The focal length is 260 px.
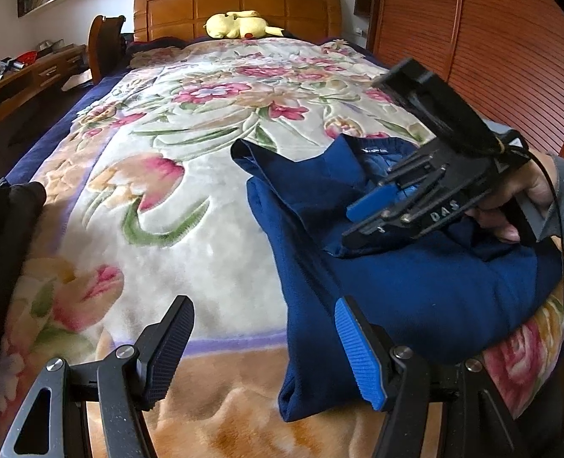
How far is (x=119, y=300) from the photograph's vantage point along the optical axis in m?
0.186

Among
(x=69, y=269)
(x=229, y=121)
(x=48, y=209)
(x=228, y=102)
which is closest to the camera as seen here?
(x=69, y=269)

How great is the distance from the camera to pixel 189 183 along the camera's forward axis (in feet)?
1.023

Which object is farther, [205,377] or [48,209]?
[48,209]

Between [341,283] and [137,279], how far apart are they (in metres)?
0.177

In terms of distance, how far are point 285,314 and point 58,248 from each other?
0.267 meters

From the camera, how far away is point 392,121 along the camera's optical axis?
21.24 inches

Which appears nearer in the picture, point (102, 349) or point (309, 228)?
point (102, 349)

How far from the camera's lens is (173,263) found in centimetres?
22.6

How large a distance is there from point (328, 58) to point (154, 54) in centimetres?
90.1

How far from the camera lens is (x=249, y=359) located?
0.531 ft

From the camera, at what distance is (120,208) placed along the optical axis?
27.1 centimetres

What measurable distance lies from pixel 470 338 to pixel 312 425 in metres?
0.130

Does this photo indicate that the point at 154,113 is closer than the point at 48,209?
No

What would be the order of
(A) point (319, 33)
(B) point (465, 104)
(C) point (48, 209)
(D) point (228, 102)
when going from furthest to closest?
(A) point (319, 33)
(D) point (228, 102)
(C) point (48, 209)
(B) point (465, 104)

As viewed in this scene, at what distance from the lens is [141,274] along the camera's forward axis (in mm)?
211

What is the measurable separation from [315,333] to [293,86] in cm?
71.0

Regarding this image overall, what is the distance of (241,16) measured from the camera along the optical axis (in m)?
1.160

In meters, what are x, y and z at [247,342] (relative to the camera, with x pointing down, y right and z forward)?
(0.082, -0.024, 0.173)

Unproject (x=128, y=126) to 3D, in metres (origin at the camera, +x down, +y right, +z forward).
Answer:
(-0.218, -0.315, 0.443)

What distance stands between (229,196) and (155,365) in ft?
0.801

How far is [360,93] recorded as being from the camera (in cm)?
66.0

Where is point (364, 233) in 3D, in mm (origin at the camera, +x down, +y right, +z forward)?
(3, 64, 196)
